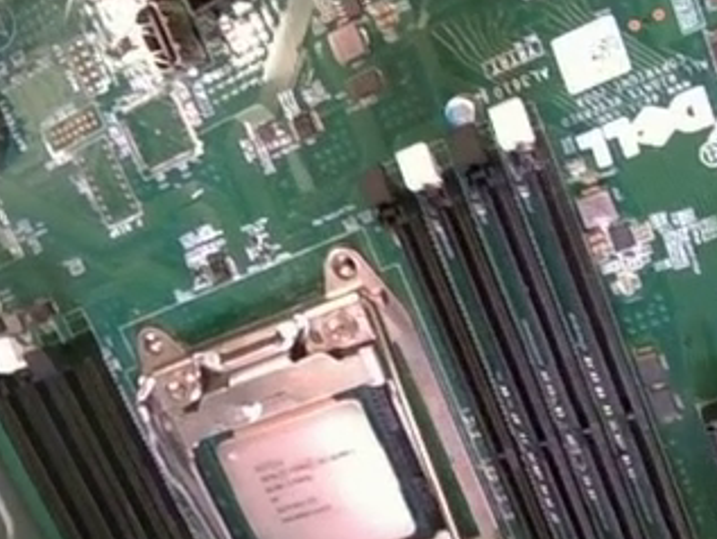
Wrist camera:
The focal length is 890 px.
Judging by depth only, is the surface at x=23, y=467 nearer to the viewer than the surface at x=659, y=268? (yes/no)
no

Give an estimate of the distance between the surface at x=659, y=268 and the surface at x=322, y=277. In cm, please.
7.6 centimeters

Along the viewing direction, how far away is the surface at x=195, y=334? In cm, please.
22.4 centimeters

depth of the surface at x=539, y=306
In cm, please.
19.4 centimeters

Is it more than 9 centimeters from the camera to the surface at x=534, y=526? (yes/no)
yes

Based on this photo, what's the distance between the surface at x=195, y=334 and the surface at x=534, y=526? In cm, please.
9.6 centimeters

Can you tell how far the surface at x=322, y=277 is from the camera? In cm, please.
21.1 centimeters

